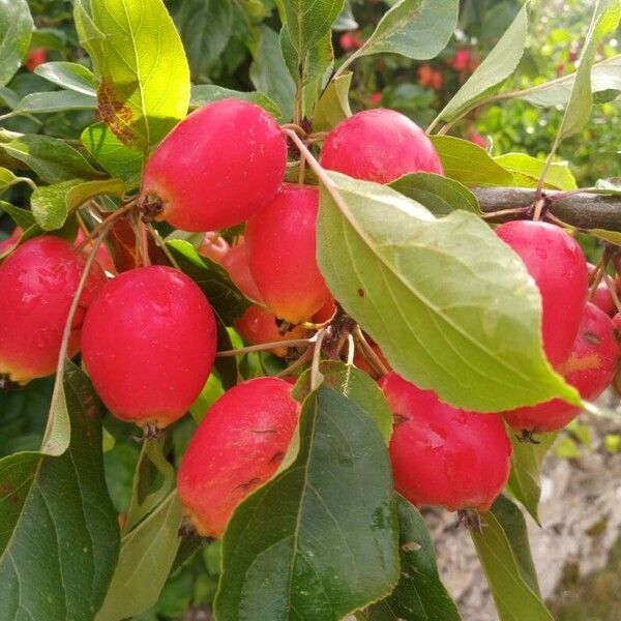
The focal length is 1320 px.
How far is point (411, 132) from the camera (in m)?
0.353
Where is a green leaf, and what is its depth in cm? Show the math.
Pixel: (437, 296)
Opposite edges: (321, 190), (575, 402)
Apparent size = sqrt((575 - 321)^2 + (402 - 190)^2) = 331 px
Physical size: about 7.4 cm
Distance from the camera = focal length * physical size / apparent size = 1320 * 7.4 / 331 = 29.5 cm
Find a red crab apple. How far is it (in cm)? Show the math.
Pixel: (148, 345)
Opposite edges: (144, 423), (154, 266)
Apparent size = sqrt((154 - 144)^2 + (423 - 266)^2) = 157 px
Physical size: about 4.1 cm
Distance from the camera = focal length * physical size / apparent size = 1320 * 4.1 / 157 = 34.5 cm
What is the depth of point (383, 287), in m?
0.310
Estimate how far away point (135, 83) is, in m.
0.354
